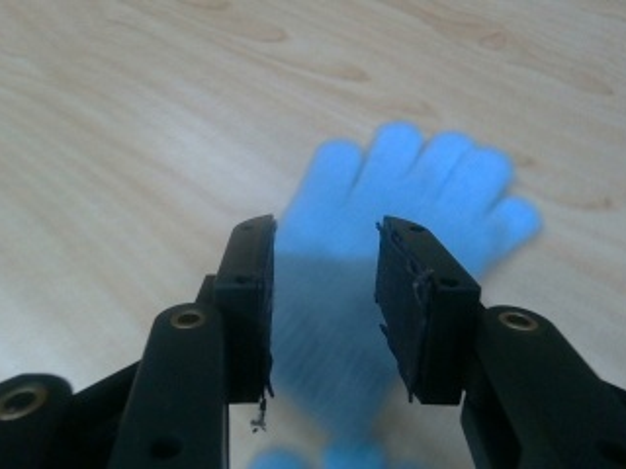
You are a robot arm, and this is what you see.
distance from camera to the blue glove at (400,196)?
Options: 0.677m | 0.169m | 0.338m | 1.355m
0.169m
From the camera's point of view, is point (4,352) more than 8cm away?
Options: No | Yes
Yes
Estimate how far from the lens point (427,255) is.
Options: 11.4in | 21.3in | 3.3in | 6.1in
3.3in
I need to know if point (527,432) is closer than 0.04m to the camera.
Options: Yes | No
No
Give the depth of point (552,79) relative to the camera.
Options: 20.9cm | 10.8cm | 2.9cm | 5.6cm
20.9cm
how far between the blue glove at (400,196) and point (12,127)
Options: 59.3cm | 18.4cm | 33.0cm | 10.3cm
18.4cm
